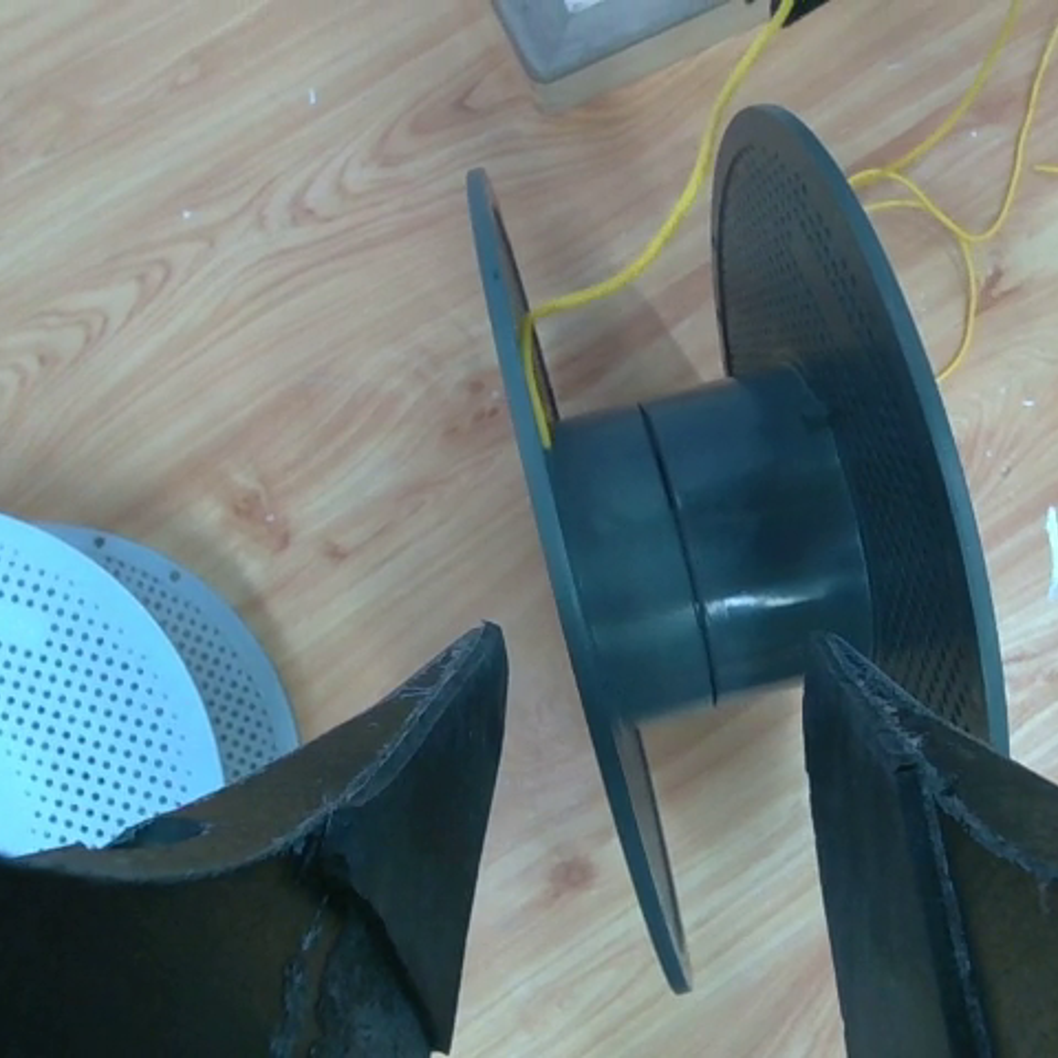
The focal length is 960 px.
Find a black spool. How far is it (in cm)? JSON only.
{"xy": [750, 505], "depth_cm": 20.5}
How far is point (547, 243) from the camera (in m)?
0.35
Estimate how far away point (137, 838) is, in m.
0.07
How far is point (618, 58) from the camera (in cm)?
34.2
